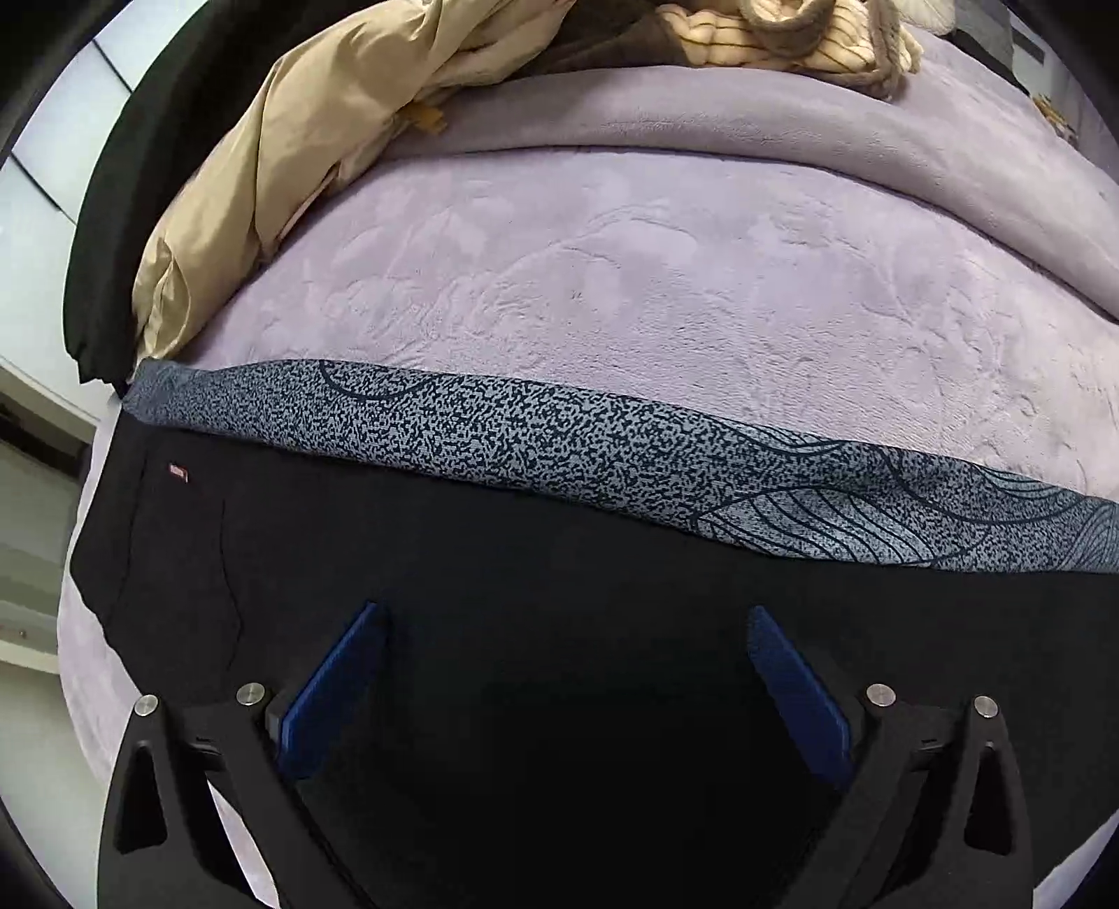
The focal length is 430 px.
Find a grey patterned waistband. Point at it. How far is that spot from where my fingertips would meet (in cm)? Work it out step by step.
Where the fingertips would meet: at (559, 587), depth ≈ 13.1 cm
Grey patterned waistband: at (740, 484), depth ≈ 10.7 cm
Forward = object depth − fingertip depth = 10.7 − 13.1 = -2.4 cm
Right of the fingertips ≈ 4.7 cm
Down from the fingertips ≈ -3.2 cm
Distance = √(forward² + right² + down²) = √((-2.4)² + 4.7² + (-3.2)²) = 6.2 cm
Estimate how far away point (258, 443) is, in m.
0.148
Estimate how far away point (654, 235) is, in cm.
15.8
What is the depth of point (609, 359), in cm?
14.1
